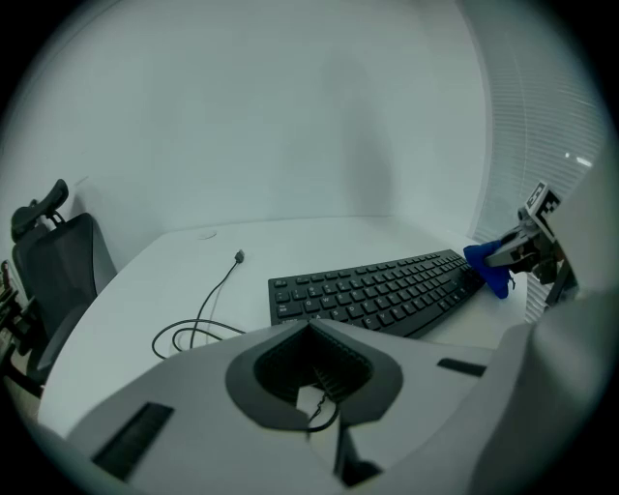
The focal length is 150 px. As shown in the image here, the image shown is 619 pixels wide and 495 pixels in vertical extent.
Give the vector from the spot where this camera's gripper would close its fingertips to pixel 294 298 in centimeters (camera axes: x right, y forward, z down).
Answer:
(-2.6, 4.8, 0.4)

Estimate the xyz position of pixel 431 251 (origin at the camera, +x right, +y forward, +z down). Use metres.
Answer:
(0.317, 0.319, 0.012)

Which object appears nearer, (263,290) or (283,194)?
(263,290)

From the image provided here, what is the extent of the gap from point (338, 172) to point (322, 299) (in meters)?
0.466

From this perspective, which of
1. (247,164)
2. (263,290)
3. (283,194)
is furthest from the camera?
(283,194)

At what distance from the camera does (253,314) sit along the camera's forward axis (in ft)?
0.547

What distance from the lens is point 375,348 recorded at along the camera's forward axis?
0.058 meters

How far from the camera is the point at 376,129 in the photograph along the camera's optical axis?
1.417ft

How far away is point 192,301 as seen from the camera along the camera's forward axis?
172 mm

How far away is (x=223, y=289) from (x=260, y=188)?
0.352 metres

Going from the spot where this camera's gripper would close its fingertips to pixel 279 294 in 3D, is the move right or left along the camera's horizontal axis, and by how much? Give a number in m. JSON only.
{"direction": "left", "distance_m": 0.045}

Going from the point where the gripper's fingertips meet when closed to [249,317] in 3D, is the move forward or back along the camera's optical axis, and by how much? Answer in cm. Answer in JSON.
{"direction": "forward", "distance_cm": 5.3}

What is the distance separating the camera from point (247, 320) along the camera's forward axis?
0.519 ft

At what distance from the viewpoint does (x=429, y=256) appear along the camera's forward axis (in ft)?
0.832

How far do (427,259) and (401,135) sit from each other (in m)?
0.557

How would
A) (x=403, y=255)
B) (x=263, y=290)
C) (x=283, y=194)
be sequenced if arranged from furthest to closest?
(x=283, y=194) > (x=403, y=255) > (x=263, y=290)

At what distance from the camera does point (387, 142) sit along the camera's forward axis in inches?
18.34

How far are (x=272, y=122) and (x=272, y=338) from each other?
51.9 centimetres

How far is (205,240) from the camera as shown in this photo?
350 mm

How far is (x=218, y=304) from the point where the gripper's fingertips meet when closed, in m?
0.153

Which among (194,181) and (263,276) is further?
(194,181)

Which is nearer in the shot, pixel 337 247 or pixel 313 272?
pixel 313 272

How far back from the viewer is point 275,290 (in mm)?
171

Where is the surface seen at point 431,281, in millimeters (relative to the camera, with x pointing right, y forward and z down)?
(188, 186, 54)

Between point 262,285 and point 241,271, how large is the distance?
0.059 m

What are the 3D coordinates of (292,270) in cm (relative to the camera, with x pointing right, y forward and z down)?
(-3.2, 25.0, 4.0)

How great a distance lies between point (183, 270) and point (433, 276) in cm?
45.6
